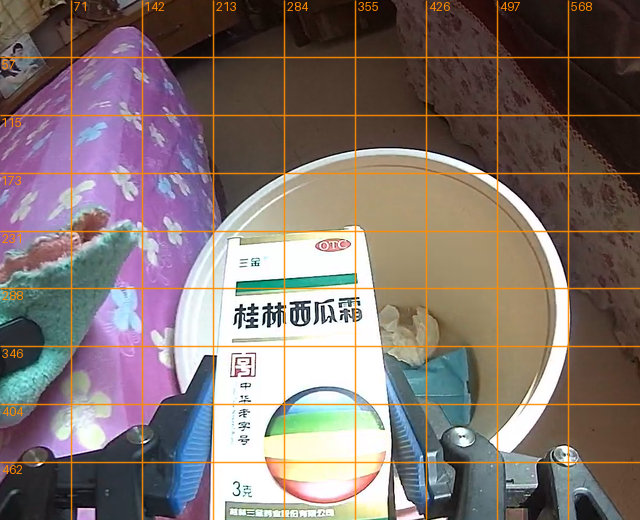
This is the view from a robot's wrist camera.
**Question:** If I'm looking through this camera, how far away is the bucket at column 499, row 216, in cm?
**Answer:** Approximately 24.8 centimetres

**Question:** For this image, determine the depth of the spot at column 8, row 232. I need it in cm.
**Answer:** Approximately 24.2 centimetres

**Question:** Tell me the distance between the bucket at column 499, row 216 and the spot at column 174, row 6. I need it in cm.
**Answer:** Approximately 139.5 centimetres

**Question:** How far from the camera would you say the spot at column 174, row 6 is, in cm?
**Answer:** Approximately 106.3 centimetres

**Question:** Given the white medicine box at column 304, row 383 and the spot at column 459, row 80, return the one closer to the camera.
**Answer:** The white medicine box at column 304, row 383

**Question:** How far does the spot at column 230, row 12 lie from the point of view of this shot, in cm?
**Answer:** Approximately 117.4 centimetres

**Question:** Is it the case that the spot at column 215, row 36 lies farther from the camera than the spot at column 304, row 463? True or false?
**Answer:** True

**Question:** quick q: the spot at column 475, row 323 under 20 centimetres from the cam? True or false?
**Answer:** False

